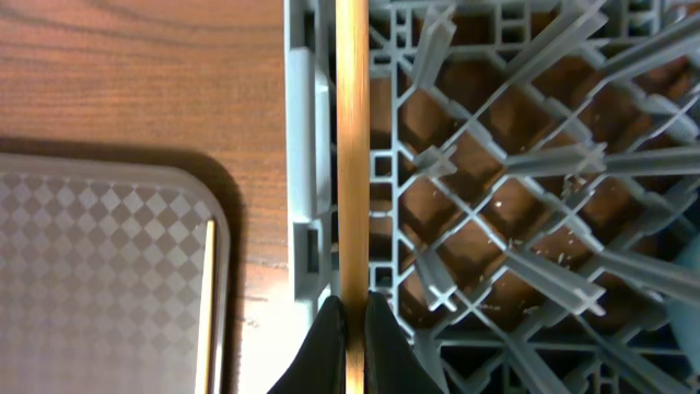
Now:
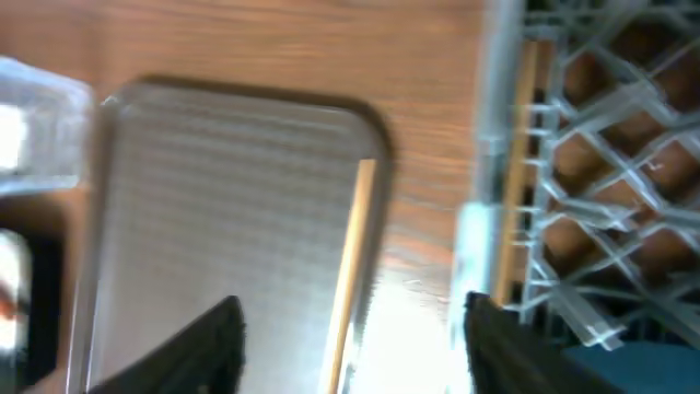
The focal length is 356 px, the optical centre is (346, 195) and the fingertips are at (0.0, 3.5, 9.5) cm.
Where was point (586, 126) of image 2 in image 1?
[428, 171]
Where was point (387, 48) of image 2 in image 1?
[218, 93]
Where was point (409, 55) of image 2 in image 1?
[242, 99]
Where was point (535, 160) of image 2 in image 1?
[382, 211]
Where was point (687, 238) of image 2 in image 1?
[529, 279]
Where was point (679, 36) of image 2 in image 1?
[500, 72]
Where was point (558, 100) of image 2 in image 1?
[399, 143]
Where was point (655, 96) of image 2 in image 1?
[488, 137]
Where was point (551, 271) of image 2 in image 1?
[412, 329]
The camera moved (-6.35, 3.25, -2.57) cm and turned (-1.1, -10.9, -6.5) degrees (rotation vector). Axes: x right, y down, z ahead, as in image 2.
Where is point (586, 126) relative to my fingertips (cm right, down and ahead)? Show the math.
Same point in image 1: (428, 171)
Lens distortion: small
With the camera's turn undone = (428, 171) rotated by (1.1, 10.9, 6.5) degrees = (506, 176)
Disparity in x = 506 − 586 = -80 px
Pixels from centre = 506 − 346 = 160 px
Depth = (focal length × move right − pixels from centre × move ahead) / disparity = (356 × (-6.35) − 160 × (-2.57)) / (-80) = (-2260.6 − (-411.2)) / (-80) = -1849.4 / (-80) = 23.1 cm
Right of the camera ≈ 15.8 cm
Down from the camera ≈ -4.5 cm
From the fingertips = (right, down, depth) − fingertips = (15.8, -4.5, 23.1) − (0.0, 3.5, 9.5) = (15.8, -8.0, 13.6) cm
Would closing now pinch that exact spot? no
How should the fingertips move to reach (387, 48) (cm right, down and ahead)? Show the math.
Same point in image 1: (218, 93)
Lens distortion: small
With the camera's turn undone = (218, 93) rotated by (1.1, 10.9, 6.5) degrees = (302, 81)
Disparity in x = 302 − 387 = -85 px
Pixels from centre = 302 − 346 = -44 px
Depth = (focal length × move right − pixels from centre × move ahead) / disparity = (356 × (-6.35) − (-44) × (-2.57)) / (-85) = (-2260.6 − 113.08) / (-85) = -2373.68 / (-85) = 27.9 cm
Right of the camera = (x − centre x) × depth / focal length = (387 − 346) × 27.9 / 356 = 3.2 cm
Down from the camera = (y − centre y) × depth / focal length = (48 − 195) × 27.9 / 356 = -11.5 cm
From the fingertips = (right, down, depth) − fingertips = (3.2, -11.5, 27.9) − (0.0, 3.5, 9.5) = (3.2, -15.0, 18.4) cm
Would closing now pinch that exact spot? no
